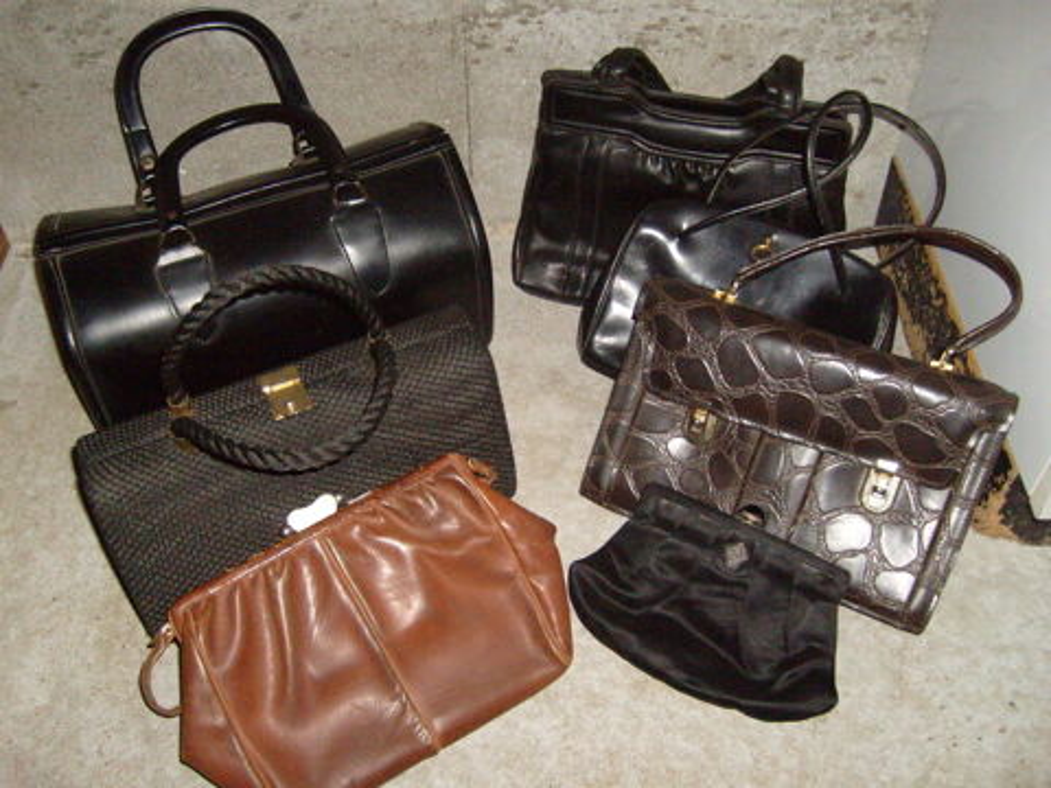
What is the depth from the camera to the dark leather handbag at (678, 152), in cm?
107.1
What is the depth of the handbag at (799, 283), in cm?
100.7
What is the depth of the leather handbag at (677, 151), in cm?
107.1
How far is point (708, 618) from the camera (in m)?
0.816
